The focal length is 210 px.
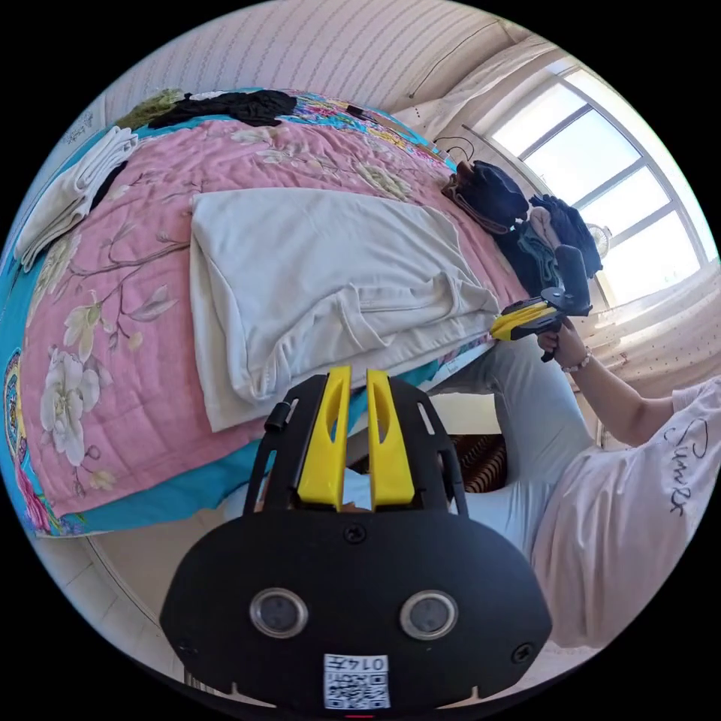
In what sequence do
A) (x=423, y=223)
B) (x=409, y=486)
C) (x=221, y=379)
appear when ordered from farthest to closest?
(x=423, y=223) > (x=221, y=379) > (x=409, y=486)

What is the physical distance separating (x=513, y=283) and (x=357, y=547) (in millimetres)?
907

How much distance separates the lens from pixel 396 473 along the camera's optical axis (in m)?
0.067

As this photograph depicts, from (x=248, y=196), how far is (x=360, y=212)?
8.18 inches

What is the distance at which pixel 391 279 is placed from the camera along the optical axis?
331 mm

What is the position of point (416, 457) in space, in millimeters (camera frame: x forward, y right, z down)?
(72, 19, 33)

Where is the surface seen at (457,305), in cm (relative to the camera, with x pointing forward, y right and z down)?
(39.0, 18.8, -12.4)

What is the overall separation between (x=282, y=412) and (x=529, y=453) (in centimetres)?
52.4

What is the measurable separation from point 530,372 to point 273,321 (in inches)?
24.20

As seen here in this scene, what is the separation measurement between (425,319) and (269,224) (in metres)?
0.291

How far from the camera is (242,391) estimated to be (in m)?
0.189

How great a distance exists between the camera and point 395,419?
0.286ft

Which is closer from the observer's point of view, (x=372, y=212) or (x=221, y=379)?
(x=221, y=379)

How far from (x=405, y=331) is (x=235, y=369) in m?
0.243

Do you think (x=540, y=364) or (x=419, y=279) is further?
(x=540, y=364)

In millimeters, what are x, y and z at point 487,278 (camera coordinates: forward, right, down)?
(529, 362, -261)

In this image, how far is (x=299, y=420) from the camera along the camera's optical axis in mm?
85

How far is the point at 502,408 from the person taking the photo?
0.522m

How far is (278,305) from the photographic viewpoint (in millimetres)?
236

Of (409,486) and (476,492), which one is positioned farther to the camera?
(476,492)

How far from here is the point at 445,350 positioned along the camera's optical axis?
1.213 feet

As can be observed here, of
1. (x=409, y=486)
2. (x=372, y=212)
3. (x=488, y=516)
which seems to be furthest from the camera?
(x=372, y=212)

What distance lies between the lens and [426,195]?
0.560m
